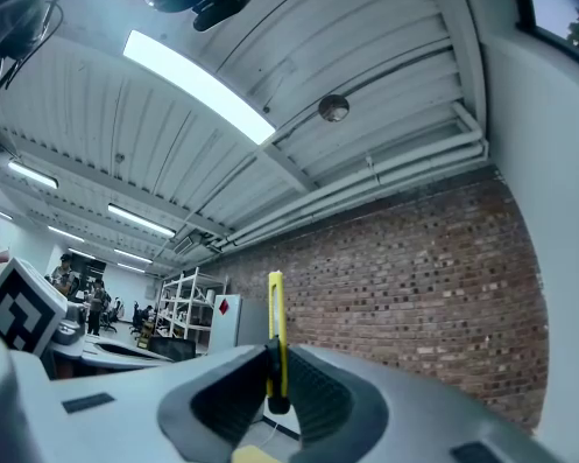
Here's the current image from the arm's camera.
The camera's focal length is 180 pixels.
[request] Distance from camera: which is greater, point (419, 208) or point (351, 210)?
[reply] Point (351, 210)
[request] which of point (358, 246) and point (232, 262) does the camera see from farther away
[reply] Point (232, 262)
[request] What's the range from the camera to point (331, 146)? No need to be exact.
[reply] 1.6m
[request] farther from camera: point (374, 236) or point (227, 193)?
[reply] Point (227, 193)
